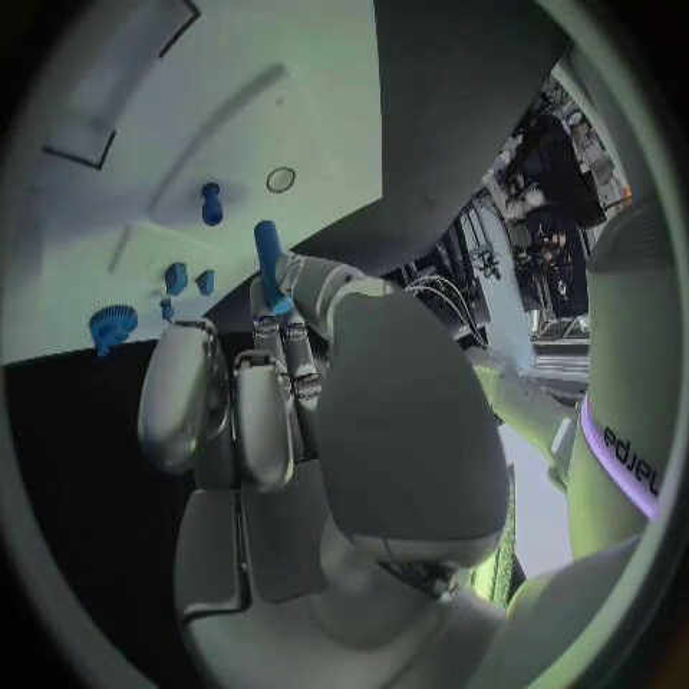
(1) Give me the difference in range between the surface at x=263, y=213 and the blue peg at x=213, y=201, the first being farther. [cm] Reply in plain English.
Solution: With the blue peg at x=213, y=201 set to zero depth, the surface at x=263, y=213 sits at 5.3cm.
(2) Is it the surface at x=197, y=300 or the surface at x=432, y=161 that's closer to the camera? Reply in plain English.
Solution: Out of the surface at x=197, y=300 and the surface at x=432, y=161, closest to the camera is the surface at x=432, y=161.
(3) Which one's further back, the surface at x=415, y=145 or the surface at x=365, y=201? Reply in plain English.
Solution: Of the surface at x=415, y=145 and the surface at x=365, y=201, the one with the larger depth is the surface at x=365, y=201.
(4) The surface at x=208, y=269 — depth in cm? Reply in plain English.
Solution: The estimated depth of the surface at x=208, y=269 from the camera is 17.5cm.
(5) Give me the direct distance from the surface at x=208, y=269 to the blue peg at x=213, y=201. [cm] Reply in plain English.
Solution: distance from the surface at x=208, y=269 to the blue peg at x=213, y=201 is roughly 10.1cm
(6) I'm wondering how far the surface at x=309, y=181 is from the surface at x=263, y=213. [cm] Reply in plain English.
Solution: The surface at x=263, y=213 and the surface at x=309, y=181 sit about 4.5cm from each other.
